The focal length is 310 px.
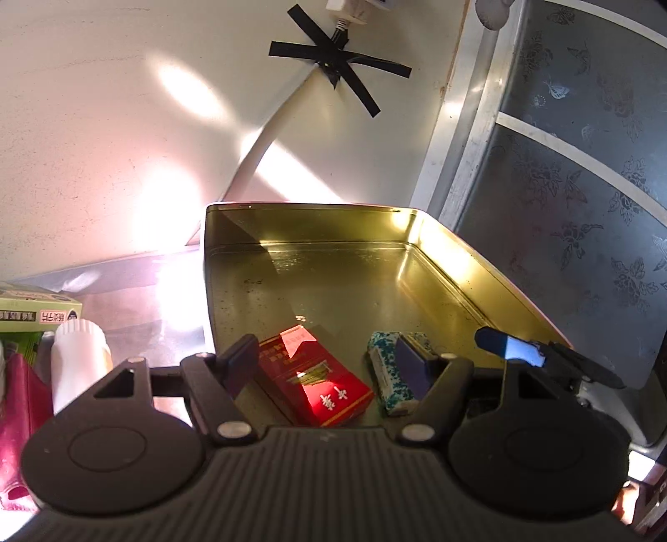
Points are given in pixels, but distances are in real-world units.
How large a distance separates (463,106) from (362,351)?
0.462m

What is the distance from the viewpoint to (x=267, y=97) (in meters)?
0.330

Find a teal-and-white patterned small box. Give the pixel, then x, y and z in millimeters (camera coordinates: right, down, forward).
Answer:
(387, 375), at (50, 85, 235)

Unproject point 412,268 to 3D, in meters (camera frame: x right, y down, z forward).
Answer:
(0.124, 0.000, 0.433)

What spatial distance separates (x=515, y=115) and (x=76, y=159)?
0.655 meters

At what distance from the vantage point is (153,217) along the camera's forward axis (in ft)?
1.101

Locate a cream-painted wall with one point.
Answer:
(124, 124)

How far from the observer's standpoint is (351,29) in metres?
0.323

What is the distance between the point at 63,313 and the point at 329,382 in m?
0.237

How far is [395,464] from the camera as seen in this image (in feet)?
0.164

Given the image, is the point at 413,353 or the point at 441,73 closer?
the point at 413,353

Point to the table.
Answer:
(124, 300)

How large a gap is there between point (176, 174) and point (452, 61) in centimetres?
50.0

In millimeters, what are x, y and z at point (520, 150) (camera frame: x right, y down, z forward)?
(345, -208, 444)

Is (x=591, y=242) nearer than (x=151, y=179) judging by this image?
No

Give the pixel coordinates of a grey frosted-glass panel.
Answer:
(575, 200)

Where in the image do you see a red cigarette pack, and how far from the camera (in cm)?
[329,383], 21.6 cm

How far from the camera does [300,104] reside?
0.361 m

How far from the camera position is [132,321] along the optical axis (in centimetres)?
25.1

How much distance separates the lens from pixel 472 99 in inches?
18.12

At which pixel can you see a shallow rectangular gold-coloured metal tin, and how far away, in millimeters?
(441, 249), 420 millimeters

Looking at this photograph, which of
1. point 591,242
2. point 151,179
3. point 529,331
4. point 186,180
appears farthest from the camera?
point 591,242

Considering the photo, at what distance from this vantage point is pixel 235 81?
0.297m
